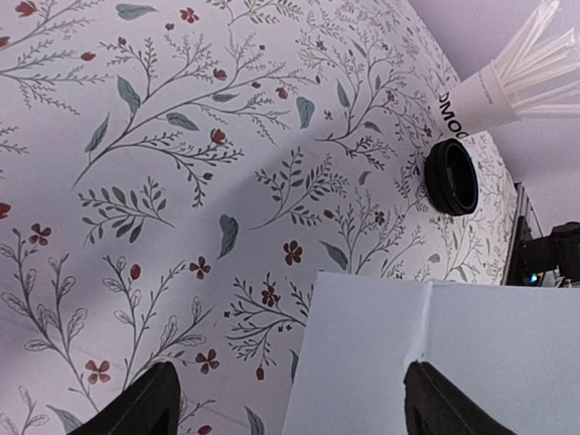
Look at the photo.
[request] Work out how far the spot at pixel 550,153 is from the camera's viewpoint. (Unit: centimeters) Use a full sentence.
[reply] In camera coordinates, the spot at pixel 550,153 has a depth of 57.7 cm.
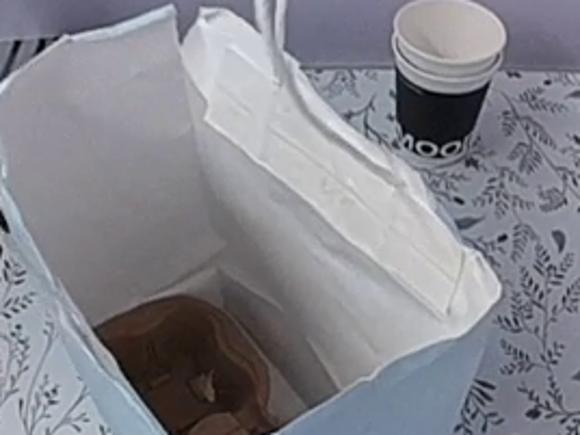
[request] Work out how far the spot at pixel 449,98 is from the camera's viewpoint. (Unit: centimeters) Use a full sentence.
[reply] In camera coordinates, the spot at pixel 449,98 has a depth of 55.5 cm.
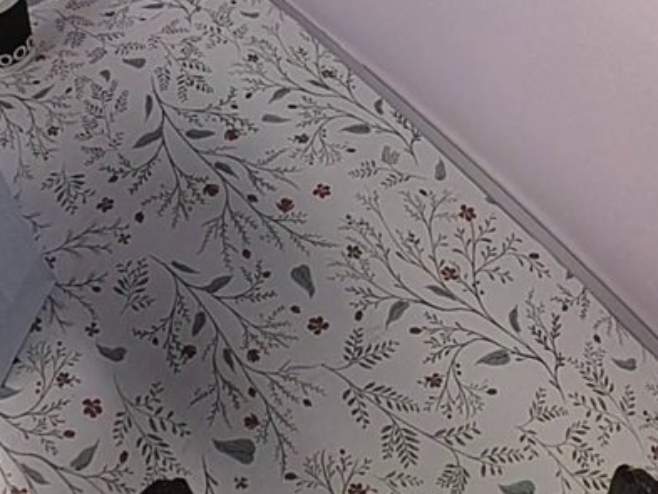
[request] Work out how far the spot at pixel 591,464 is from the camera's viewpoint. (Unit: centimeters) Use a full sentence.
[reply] In camera coordinates, the spot at pixel 591,464 has a depth of 42.6 cm.
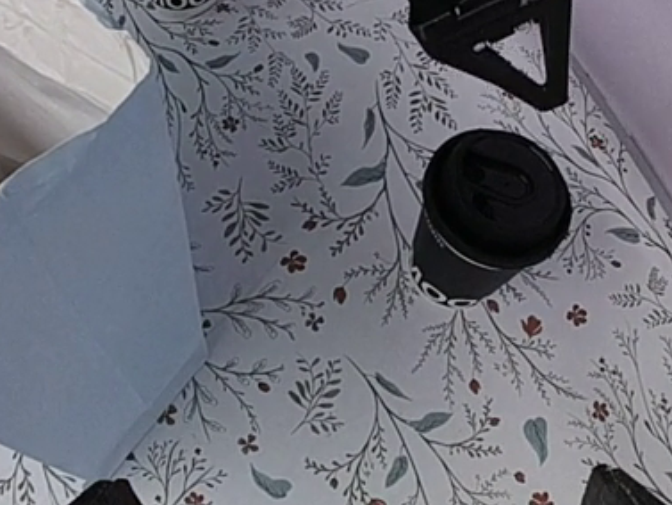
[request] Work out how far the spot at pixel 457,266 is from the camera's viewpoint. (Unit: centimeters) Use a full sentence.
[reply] In camera coordinates, the spot at pixel 457,266 has a depth of 34.2 cm.
